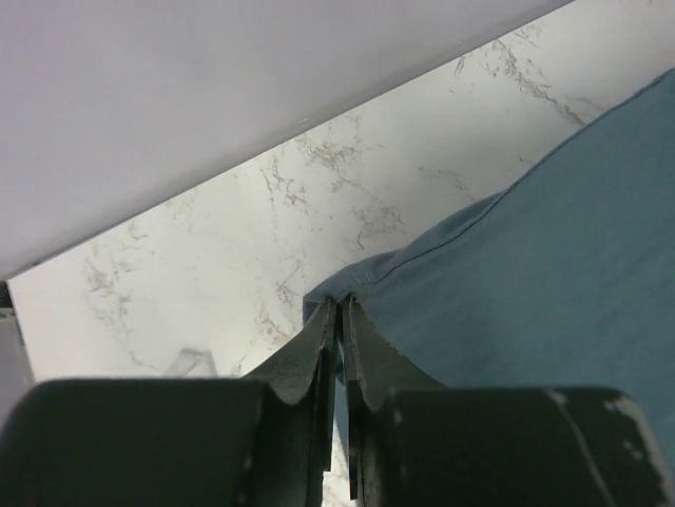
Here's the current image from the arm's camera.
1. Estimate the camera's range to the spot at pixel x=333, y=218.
Roughly 335 mm.
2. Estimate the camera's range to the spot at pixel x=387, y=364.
Roughly 86 mm.
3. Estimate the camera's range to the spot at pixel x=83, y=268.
Roughly 366 mm.
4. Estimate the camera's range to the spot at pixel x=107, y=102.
Roughly 236 mm.
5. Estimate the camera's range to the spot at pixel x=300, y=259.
Roughly 336 mm.
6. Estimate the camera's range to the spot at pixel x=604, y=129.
Roughly 275 mm.
